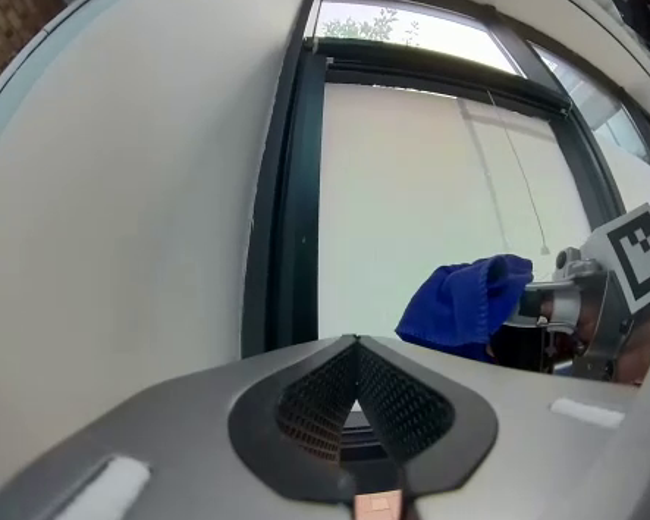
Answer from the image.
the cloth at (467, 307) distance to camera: 13 cm
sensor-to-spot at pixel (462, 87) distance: 40 cm
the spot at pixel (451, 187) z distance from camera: 41 cm
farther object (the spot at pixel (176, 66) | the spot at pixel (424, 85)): The spot at pixel (424, 85)
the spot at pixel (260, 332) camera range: 27 cm
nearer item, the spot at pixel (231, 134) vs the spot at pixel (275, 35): The spot at pixel (231, 134)
